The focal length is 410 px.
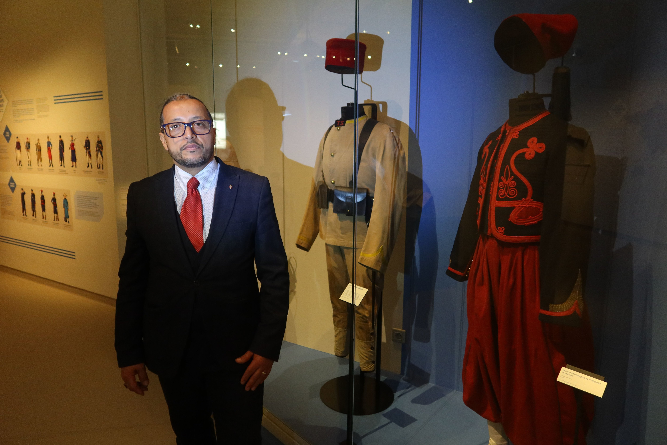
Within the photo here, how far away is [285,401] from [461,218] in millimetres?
1499

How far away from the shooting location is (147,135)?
4008 mm

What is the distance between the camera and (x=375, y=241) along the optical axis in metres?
1.88

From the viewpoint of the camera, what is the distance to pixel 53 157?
4.77 m

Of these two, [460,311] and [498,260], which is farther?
[460,311]

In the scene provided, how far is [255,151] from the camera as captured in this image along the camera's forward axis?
2469 mm

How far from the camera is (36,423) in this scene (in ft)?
7.99

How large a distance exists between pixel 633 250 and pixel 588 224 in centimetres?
19

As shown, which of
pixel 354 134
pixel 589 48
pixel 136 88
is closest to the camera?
pixel 589 48

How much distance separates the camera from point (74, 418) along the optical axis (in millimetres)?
2492

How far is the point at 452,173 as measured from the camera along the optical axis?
1793mm

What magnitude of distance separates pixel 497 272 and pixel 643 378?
591 millimetres

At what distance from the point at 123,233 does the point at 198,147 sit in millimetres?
3300

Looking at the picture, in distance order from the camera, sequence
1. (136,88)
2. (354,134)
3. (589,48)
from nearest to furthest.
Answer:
(589,48)
(354,134)
(136,88)

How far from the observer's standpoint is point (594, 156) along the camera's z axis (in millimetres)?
1272

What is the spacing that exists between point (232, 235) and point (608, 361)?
1368 mm

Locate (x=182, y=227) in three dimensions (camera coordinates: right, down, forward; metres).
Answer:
(-0.52, 0.02, 1.43)

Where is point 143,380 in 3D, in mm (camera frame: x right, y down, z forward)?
(-709, 587, 1533)

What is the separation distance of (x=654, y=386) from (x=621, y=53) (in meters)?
1.09

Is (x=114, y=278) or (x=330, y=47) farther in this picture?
(x=114, y=278)

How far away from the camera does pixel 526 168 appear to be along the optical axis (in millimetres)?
1341

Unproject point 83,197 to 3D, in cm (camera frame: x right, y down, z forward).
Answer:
(-275, -28, 452)

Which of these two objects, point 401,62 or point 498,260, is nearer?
point 498,260
